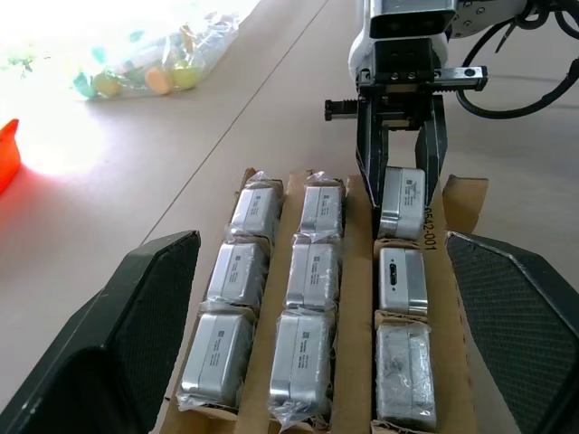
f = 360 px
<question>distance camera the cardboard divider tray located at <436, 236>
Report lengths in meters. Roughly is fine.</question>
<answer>0.21 meters</answer>
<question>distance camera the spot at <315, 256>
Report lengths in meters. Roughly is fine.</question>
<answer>0.20 meters</answer>
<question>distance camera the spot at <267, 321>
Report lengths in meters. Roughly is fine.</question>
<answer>0.19 meters</answer>
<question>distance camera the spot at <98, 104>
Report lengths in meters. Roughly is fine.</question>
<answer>0.47 meters</answer>
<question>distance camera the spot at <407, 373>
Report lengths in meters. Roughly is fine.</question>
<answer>0.15 meters</answer>
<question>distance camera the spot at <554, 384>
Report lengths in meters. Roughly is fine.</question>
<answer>0.06 meters</answer>
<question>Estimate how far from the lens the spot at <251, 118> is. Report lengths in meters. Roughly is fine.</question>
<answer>0.39 meters</answer>
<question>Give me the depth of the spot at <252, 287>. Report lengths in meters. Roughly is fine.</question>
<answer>0.20 meters</answer>
